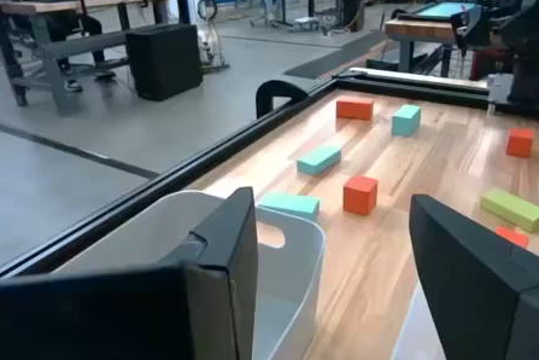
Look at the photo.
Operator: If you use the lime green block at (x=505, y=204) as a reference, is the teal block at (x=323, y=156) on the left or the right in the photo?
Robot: left
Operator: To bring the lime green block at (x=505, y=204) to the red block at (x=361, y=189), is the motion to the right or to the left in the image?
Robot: left
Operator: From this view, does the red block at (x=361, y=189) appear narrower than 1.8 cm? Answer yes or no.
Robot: no
